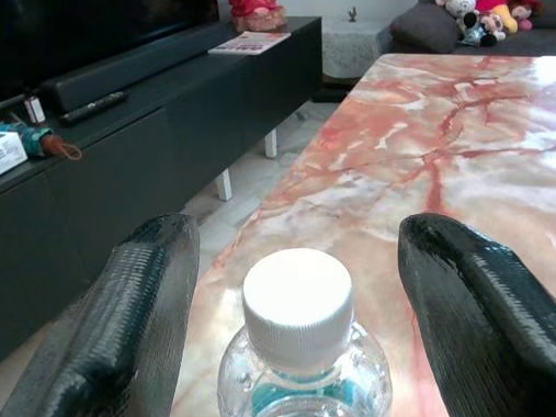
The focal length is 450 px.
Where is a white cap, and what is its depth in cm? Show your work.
Location: (298, 295)
Edge pixels: (298, 249), (298, 372)
Apparent size = 372 - 249 = 123 px
Real size ≈ 3.1 cm
Distance = focal length · real size / apparent size = 450 · 3.1 / 123 = 11.3 cm
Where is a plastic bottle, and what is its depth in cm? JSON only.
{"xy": [305, 390], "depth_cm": 11.8}
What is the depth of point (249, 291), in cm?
11.0
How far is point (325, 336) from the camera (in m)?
0.10
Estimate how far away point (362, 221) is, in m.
0.37
